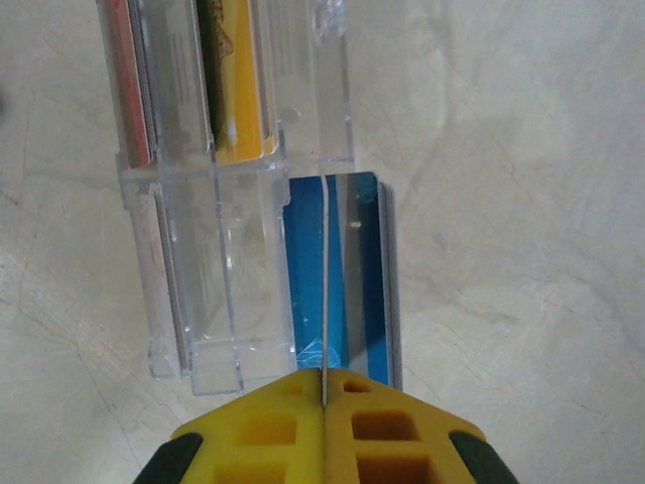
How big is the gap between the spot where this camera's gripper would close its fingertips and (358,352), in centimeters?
3.4

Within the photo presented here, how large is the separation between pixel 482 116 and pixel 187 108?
16.4 centimetres

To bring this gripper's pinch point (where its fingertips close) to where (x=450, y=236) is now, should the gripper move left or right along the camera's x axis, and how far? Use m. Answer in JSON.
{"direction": "right", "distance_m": 0.078}

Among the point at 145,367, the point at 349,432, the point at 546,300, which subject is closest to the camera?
the point at 349,432

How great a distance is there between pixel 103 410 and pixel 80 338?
0.046 m

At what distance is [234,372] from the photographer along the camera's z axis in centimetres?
23.5

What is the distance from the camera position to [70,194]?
0.209m

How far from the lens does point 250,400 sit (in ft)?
0.247

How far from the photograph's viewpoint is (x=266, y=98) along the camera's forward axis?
0.395ft

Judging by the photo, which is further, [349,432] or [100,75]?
[100,75]

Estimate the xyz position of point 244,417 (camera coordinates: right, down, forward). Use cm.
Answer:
(-1.3, 3.1, 7.0)

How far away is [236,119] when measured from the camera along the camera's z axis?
13.5cm

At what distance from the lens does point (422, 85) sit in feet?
0.723

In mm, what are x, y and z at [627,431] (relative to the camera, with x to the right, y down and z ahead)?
(217, 131, 275)

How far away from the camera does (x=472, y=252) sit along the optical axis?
0.240m

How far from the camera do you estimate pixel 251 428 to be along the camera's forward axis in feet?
0.235

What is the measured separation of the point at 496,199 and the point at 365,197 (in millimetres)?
155

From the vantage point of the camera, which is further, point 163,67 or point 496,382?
point 496,382

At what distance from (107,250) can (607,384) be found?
0.330 m

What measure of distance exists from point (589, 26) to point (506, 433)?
0.843 ft

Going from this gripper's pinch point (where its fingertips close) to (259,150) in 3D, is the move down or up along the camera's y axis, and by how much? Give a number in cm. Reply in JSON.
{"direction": "up", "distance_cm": 6.5}

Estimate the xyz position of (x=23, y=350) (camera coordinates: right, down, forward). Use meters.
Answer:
(-0.165, 0.060, 0.220)

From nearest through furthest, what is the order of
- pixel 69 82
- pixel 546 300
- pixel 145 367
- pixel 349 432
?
1. pixel 349 432
2. pixel 69 82
3. pixel 145 367
4. pixel 546 300

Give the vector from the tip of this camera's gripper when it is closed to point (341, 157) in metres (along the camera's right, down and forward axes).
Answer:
(0.012, -0.083, 0.129)

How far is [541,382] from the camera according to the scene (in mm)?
261

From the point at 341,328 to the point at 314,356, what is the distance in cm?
2.7
